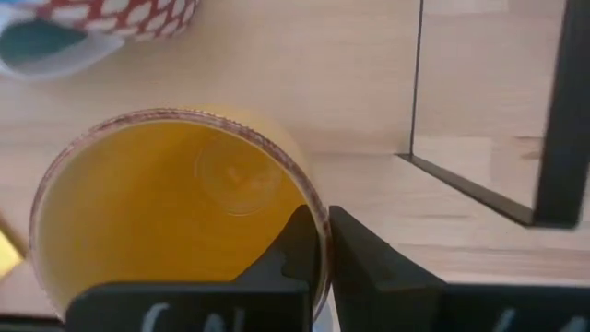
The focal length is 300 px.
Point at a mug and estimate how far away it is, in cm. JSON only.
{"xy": [172, 192], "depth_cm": 15.1}
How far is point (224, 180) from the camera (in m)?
0.171
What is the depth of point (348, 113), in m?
0.208
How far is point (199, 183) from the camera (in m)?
0.168
